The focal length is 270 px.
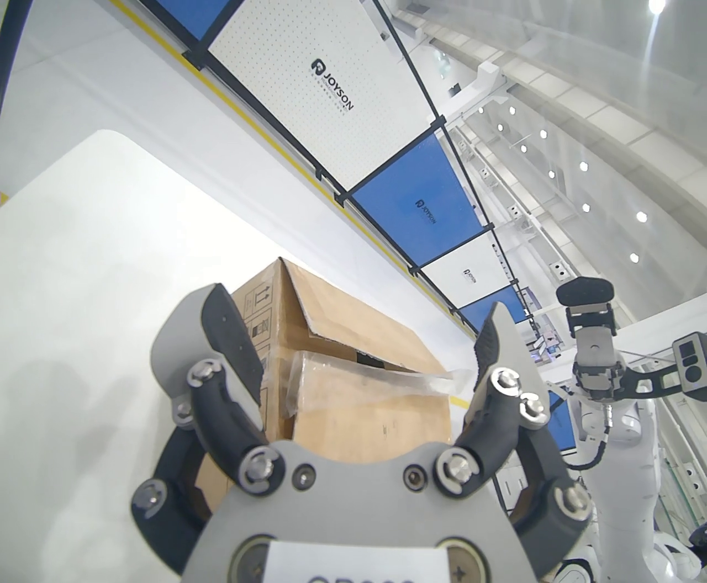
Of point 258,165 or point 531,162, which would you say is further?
point 531,162

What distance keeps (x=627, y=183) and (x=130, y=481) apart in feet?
20.415

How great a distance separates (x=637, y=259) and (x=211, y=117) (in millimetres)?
6783

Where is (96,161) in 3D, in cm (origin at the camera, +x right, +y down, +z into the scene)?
(-34.2, -17.1, 31.9)

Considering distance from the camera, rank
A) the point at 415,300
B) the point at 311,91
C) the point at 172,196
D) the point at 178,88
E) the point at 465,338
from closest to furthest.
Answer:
the point at 172,196
the point at 178,88
the point at 311,91
the point at 415,300
the point at 465,338

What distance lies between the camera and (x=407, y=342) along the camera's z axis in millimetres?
422

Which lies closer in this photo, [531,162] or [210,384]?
[210,384]

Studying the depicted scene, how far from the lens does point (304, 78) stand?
5.896 feet

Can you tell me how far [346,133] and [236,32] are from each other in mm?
951

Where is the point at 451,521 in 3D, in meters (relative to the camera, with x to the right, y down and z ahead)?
(0.019, 0.047, 0.051)

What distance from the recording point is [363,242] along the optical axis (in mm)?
2605

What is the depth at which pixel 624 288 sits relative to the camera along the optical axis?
468.9 cm

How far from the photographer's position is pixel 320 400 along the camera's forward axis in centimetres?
21.2

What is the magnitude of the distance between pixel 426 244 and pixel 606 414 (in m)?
2.973

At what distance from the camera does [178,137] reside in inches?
50.03

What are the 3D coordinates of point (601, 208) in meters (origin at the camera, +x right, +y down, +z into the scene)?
(4.671, -1.628, 4.836)

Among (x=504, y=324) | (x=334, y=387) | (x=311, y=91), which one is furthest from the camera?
(x=311, y=91)

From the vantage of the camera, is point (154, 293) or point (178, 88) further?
point (178, 88)

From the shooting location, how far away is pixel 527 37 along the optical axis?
441.5 cm

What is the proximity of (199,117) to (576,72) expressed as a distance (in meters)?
5.824

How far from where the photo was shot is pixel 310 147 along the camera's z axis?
218.6 centimetres

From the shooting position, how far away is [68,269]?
0.253 meters

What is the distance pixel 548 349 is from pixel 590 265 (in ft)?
6.394
